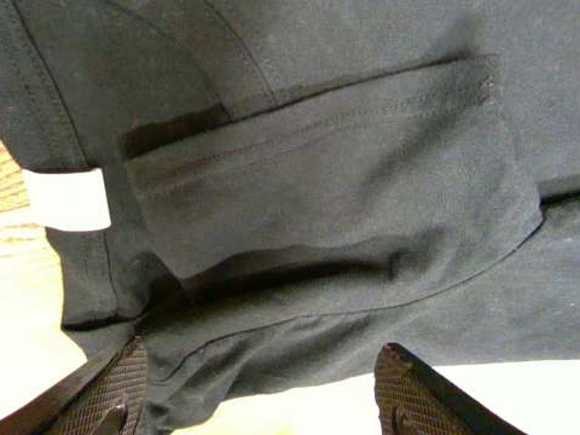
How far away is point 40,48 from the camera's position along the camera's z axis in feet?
0.458

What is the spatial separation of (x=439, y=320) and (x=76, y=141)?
21.2cm

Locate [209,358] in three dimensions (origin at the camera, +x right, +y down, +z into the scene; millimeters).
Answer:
(-45, 79, 216)

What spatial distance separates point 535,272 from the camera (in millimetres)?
218

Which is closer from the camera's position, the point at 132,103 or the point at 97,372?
the point at 97,372

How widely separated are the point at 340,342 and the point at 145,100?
0.544 feet

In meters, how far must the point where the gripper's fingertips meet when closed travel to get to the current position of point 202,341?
0.122

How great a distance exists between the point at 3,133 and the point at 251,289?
13.3 cm

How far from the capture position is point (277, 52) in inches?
5.84

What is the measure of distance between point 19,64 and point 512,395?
0.342m

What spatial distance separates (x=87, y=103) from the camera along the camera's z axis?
5.96 inches

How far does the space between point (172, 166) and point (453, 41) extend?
12.2cm

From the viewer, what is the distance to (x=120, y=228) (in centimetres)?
18.3

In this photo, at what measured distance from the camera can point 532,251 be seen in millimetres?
211

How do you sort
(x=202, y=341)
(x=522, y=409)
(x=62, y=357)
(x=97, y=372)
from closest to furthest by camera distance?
(x=97, y=372) → (x=202, y=341) → (x=62, y=357) → (x=522, y=409)

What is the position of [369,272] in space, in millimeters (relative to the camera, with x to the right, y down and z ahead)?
(41, 28, 206)

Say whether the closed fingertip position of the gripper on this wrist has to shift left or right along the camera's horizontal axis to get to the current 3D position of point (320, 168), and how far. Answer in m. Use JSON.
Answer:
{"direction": "right", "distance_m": 0.021}

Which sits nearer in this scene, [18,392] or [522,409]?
[18,392]

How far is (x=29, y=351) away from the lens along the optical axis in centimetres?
22.3

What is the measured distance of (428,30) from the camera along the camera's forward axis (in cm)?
14.9

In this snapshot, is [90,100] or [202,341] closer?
[90,100]

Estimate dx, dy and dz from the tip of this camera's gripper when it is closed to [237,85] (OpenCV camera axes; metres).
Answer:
(-0.013, -0.086, 0.058)

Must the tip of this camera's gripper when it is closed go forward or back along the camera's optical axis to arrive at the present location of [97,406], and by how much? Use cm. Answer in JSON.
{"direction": "back", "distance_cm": 2.6}

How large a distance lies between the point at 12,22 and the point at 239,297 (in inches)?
5.92

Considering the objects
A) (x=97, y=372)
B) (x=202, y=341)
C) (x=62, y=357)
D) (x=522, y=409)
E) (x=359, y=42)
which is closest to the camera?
(x=97, y=372)

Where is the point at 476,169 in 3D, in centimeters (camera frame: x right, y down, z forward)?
(8.4, -2.2, 18.2)

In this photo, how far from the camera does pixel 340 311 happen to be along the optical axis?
218mm
